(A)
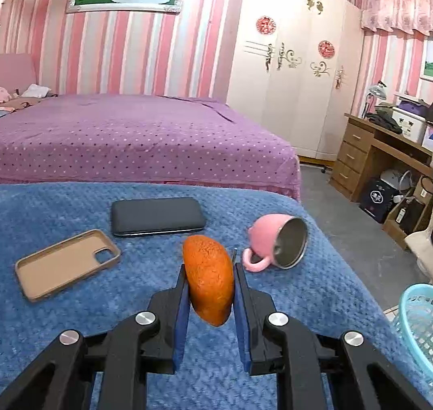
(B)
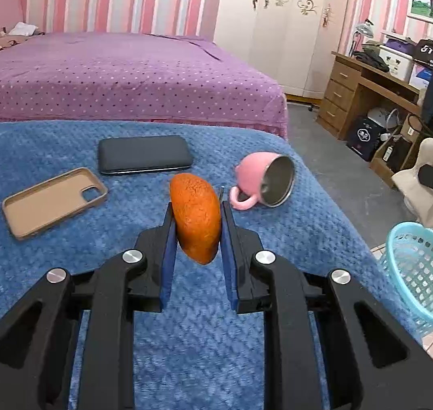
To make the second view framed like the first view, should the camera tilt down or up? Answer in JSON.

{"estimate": "up"}

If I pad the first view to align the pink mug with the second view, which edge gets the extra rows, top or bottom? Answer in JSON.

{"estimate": "bottom"}

